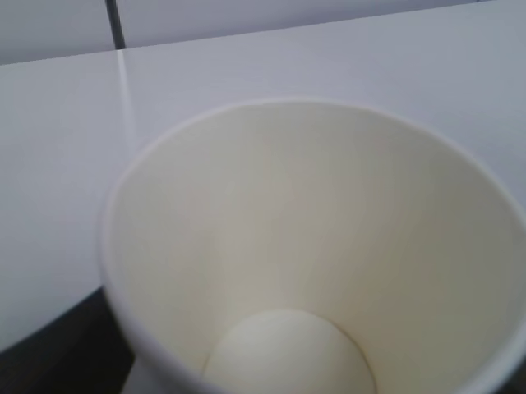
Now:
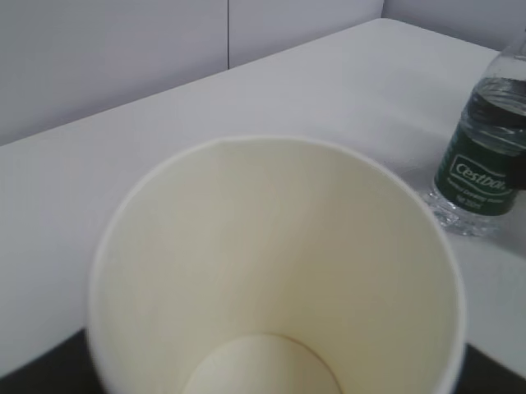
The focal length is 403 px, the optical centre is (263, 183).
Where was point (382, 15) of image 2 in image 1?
out of view
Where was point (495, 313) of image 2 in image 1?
out of view
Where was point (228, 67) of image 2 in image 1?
[478, 0]
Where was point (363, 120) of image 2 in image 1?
out of view
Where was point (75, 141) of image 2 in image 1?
[308, 40]
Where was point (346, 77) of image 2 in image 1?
out of view
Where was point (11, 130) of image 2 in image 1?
[249, 23]
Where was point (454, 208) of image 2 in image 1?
out of view
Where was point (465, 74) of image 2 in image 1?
out of view
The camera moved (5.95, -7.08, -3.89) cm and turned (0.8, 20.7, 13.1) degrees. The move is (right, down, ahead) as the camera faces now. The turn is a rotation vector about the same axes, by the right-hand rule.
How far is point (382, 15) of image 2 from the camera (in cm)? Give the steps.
In image 1: out of view, so can't triangulate
Estimated depth ≈ 79.2 cm
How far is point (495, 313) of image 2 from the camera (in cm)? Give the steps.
In image 1: out of view, so can't triangulate
Estimated depth ≈ 25.2 cm
